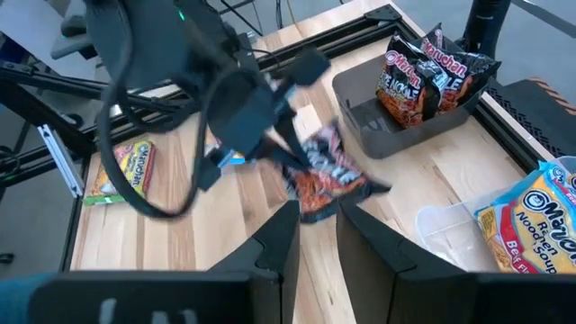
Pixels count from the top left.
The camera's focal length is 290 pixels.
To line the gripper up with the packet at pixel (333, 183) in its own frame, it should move 36 mm to the right and 82 mm down.
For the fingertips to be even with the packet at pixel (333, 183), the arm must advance 206 mm.
